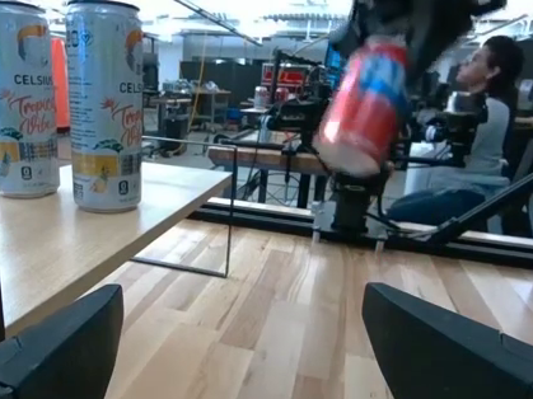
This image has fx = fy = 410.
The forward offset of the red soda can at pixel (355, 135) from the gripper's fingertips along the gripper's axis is 29.7 centimeters.
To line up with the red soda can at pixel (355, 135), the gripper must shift right.
